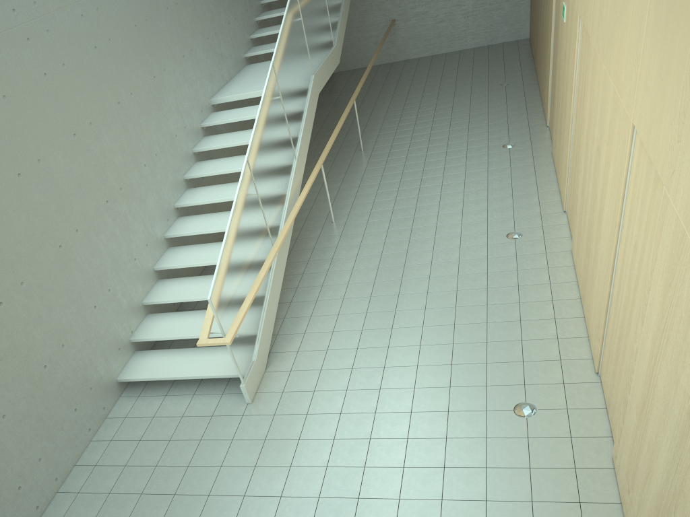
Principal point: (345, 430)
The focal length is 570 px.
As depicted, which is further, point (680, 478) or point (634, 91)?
point (634, 91)

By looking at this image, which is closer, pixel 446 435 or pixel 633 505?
pixel 633 505

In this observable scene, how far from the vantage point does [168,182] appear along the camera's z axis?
7.03m

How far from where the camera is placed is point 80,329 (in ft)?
18.1

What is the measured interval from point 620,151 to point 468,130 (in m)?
6.64

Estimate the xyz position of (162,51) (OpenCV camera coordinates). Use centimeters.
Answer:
(-221, -459, 695)

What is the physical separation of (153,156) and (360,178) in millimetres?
3535

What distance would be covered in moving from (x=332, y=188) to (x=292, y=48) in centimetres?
233

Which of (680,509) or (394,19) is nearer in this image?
(680,509)

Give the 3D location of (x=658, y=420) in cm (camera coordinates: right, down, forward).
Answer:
(167, -5, 304)

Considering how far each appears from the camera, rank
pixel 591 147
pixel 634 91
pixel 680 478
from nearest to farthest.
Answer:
1. pixel 680 478
2. pixel 634 91
3. pixel 591 147

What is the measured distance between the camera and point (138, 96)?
6.46 meters

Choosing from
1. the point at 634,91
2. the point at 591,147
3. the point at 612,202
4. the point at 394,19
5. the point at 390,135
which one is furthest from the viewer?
the point at 394,19

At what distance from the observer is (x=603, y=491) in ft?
13.4

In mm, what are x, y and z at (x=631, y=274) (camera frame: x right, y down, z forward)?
(1870, -1010, 3734)

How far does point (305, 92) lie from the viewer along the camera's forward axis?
7.35 m

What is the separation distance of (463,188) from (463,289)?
8.68 ft

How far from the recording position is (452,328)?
229 inches

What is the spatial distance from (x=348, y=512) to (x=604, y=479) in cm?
190

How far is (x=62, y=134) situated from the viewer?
17.4 feet

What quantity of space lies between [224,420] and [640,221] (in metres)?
3.74

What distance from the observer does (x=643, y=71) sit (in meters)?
3.25

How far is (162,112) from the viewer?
6.93 metres
